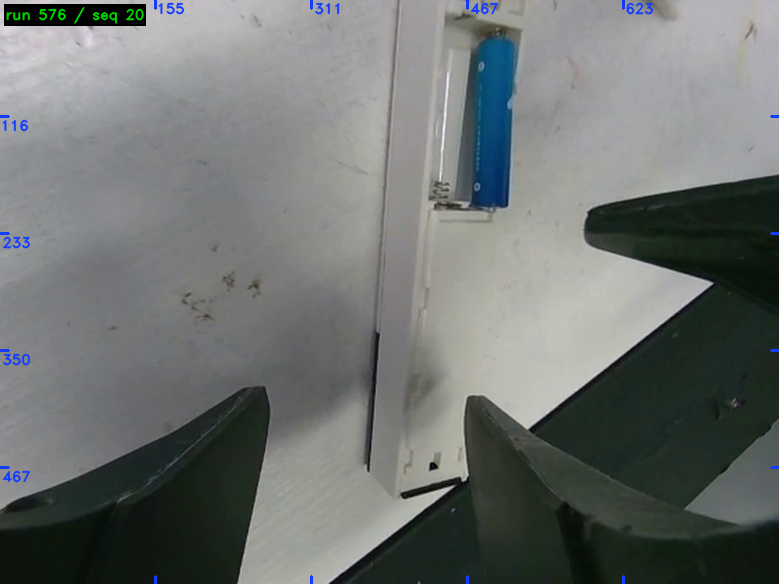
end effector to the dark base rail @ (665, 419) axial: 70 mm
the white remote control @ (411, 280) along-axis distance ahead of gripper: 33 mm
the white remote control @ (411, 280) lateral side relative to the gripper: Right
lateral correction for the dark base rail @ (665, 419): Right
